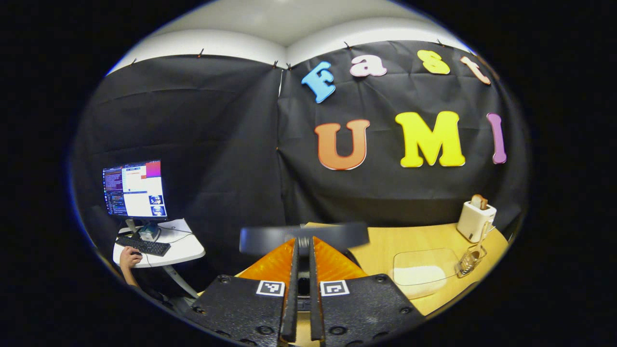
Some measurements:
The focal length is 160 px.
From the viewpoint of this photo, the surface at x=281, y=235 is 16.2 centimetres away.
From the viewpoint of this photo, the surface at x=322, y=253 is 11.0 centimetres away.
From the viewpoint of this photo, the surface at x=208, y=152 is 72.4 centimetres away.
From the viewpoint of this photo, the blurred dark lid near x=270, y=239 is 15.6 centimetres away.
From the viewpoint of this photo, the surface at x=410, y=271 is 29.6 centimetres away.
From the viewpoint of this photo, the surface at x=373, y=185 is 69.2 centimetres away.
